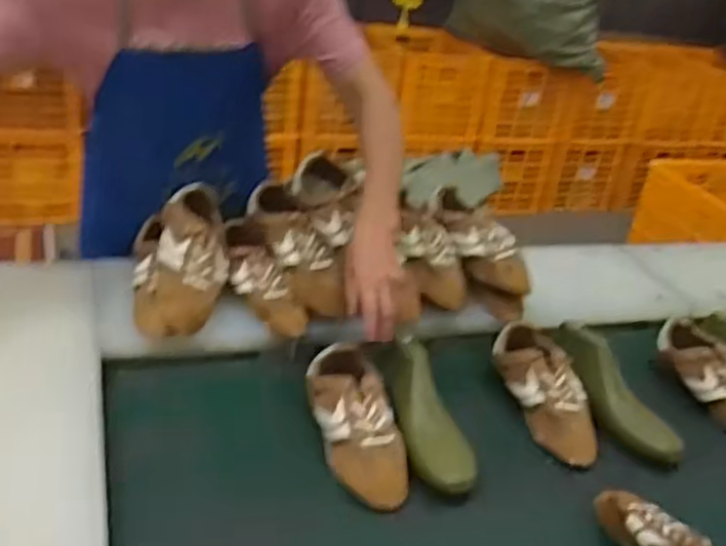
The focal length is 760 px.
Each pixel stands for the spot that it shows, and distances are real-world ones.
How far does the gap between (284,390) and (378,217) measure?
0.268 m

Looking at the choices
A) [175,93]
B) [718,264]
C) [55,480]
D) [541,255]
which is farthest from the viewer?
[541,255]

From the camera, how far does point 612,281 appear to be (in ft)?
4.576

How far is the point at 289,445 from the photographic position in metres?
0.966

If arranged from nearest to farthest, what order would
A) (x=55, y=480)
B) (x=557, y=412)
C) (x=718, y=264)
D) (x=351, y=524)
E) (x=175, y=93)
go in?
1. (x=55, y=480)
2. (x=351, y=524)
3. (x=557, y=412)
4. (x=175, y=93)
5. (x=718, y=264)

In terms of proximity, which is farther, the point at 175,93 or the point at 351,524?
the point at 175,93

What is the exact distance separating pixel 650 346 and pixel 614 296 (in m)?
0.117

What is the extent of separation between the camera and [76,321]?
3.557 ft

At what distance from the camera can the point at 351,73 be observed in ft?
3.587

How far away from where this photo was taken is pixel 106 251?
1.271 m

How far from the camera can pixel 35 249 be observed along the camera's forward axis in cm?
162.6

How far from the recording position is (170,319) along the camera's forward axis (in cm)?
106.3

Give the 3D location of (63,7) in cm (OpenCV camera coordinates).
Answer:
(-38.5, -34.1, 98.0)

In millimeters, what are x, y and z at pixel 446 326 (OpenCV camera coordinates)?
(137, 88, 1251)

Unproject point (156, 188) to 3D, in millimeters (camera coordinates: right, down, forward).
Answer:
(-330, -135, 1220)

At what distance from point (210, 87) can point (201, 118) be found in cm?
5.2

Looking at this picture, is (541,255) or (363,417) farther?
(541,255)

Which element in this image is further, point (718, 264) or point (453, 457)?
point (718, 264)

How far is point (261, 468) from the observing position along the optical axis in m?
0.940

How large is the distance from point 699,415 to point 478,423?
13.96 inches

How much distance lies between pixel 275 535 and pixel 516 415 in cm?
37.5

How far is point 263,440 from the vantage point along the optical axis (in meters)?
0.962

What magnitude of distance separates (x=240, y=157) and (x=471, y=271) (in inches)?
16.48
